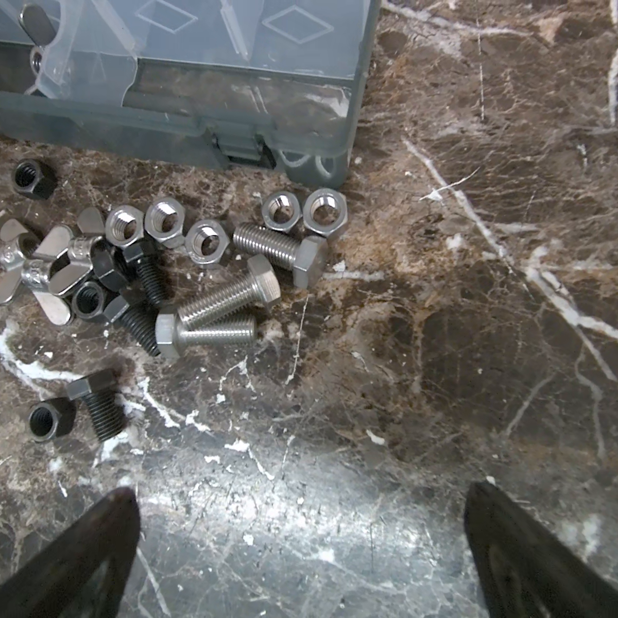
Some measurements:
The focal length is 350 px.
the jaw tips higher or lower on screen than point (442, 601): higher
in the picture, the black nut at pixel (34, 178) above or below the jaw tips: above
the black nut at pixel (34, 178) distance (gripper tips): 237 millimetres
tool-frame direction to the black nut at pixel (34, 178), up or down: up
